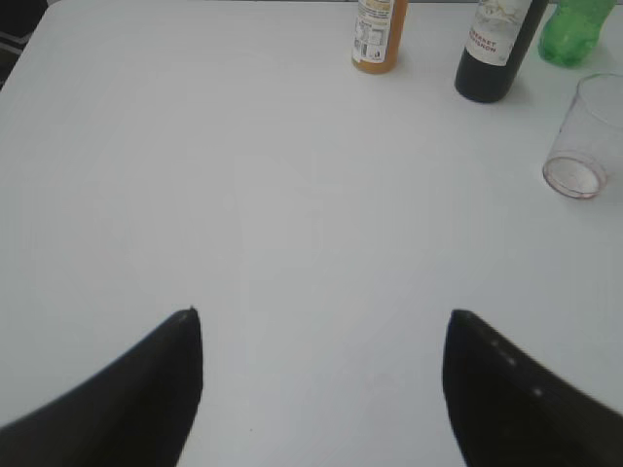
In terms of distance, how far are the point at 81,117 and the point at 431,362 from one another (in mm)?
391

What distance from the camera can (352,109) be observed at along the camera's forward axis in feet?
1.684

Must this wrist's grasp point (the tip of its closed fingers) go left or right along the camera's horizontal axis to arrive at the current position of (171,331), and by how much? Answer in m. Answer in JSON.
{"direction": "left", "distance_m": 0.033}

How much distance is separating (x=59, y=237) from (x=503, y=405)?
377mm

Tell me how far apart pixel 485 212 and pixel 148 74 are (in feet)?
1.237

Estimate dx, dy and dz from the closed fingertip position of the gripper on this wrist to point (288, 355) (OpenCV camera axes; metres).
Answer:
(-0.020, 0.062, 0.212)

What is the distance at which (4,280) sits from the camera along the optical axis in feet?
1.160

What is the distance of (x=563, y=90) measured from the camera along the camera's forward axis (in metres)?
0.547

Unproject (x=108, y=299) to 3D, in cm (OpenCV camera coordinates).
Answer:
(-15.1, 5.8, 35.2)

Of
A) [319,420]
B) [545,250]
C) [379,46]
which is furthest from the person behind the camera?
[379,46]

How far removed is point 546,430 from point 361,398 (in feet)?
0.850

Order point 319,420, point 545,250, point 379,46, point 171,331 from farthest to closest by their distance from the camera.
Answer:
point 379,46
point 545,250
point 319,420
point 171,331

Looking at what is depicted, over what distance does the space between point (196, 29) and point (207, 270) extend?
350 mm

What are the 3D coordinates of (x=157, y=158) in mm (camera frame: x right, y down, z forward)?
(-146, -57, 446)

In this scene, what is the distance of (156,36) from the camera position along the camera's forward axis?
0.567m

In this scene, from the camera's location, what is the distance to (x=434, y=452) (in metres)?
0.296

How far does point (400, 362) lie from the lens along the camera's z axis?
33.2cm

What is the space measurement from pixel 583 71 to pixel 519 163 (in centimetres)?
20.9

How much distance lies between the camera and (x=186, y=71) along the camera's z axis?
1.742ft

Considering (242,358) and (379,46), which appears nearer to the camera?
(242,358)

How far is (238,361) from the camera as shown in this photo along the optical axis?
0.329m

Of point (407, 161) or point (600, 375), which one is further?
point (407, 161)

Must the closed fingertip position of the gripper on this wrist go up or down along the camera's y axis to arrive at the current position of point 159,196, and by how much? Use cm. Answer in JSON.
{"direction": "up", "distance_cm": 5.3}

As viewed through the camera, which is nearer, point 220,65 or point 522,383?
point 522,383

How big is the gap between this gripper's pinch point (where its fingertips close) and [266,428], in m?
0.210

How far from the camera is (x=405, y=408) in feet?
1.025

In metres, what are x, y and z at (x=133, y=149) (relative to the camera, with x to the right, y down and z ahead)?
(-0.169, -0.066, 0.450)
